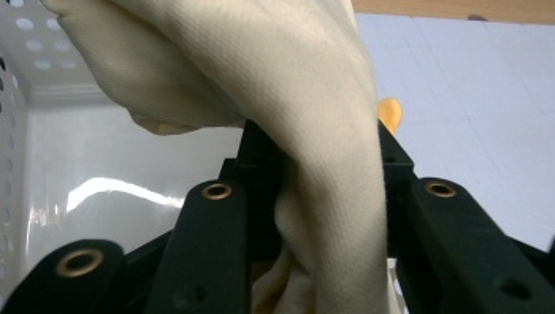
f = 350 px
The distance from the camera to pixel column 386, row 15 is 404 millimetres.
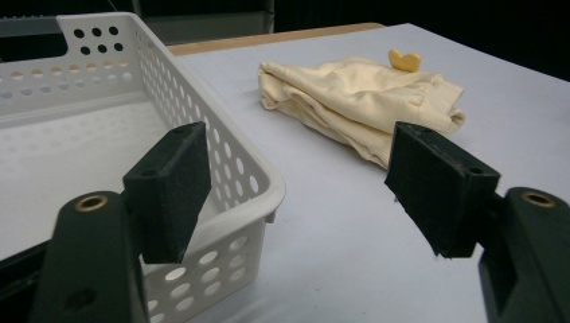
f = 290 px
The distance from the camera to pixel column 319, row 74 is 354 millimetres.
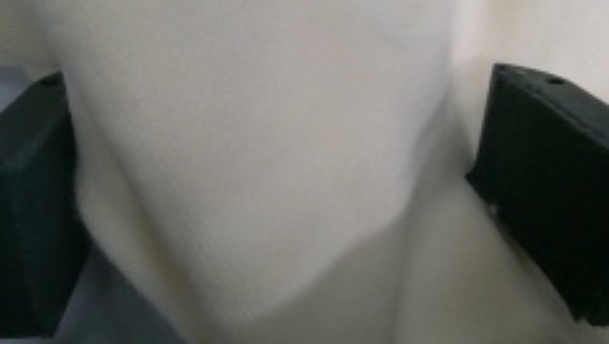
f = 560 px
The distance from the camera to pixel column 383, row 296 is 67 millimetres.
